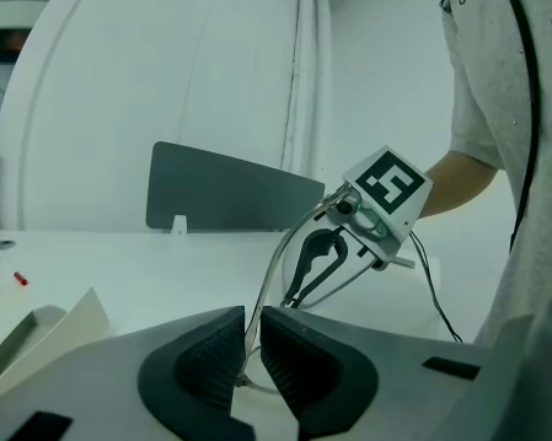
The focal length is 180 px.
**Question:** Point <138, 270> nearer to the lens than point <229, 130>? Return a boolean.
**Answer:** true

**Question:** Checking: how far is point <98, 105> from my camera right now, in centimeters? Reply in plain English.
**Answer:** Roughly 34.4 centimetres.

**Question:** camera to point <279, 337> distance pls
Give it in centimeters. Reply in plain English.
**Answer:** Estimated at 8.3 centimetres.

